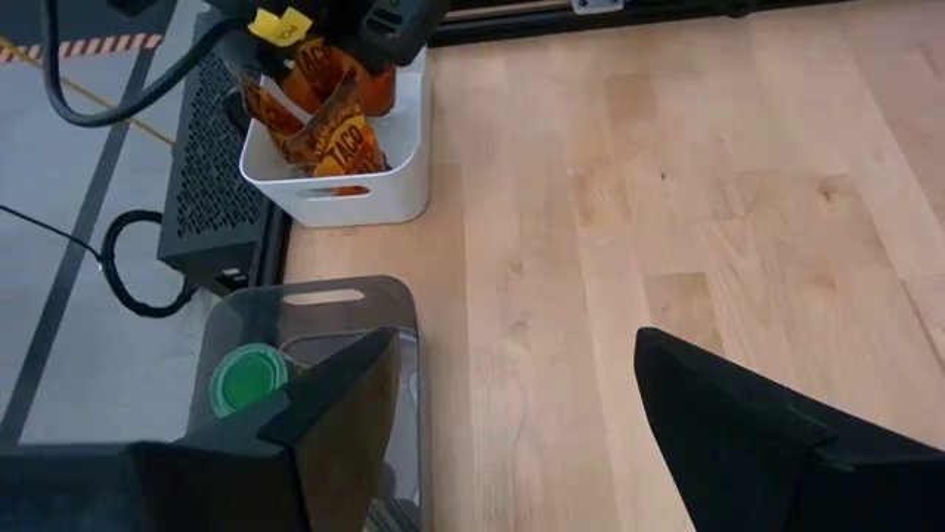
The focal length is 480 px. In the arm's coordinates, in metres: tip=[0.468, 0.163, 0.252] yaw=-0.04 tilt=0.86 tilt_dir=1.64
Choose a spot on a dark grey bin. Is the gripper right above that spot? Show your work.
Dark grey bin: pixel (332, 302)
Going straight down, the gripper lands at: (537, 474)
Error right in the image ≈ -0.136 m
Error up in the image ≈ 0.107 m
Image right, in the arm's axes = (cos(yaw), sin(yaw)) = (cos(-0.04), sin(-0.04)) = (0.999, -0.040)
Image up, in the arm's axes = (-sin(yaw), cos(yaw)) = (0.040, 0.999)
Move = error right · image right + error up · image up = -0.136 · (0.999, -0.040) + 0.107 · (0.040, 0.999) = (-0.132, 0.112) m
Goal = tip + move = (0.468, 0.163) + (-0.132, 0.112) = (0.336, 0.275) m
Distance to move = √((-0.132)² + 0.112²) = 0.173 m
Lined up (within 0.02 m)? 0.173 ≥ 0.02, so no
